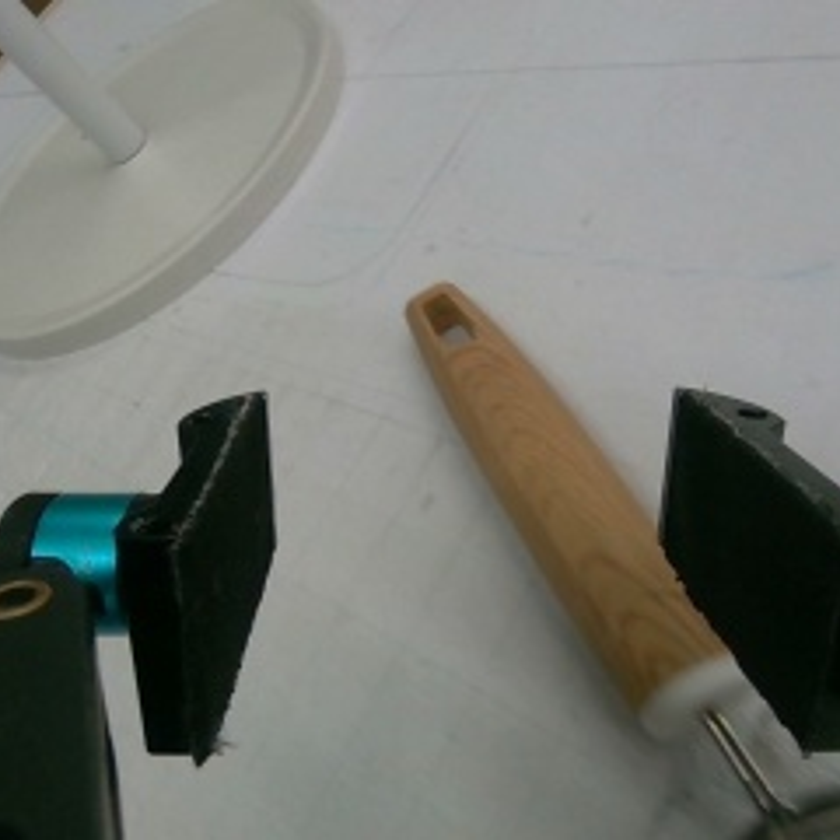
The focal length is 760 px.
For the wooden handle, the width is 0.9 inches.
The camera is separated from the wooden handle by 5.8 inches.
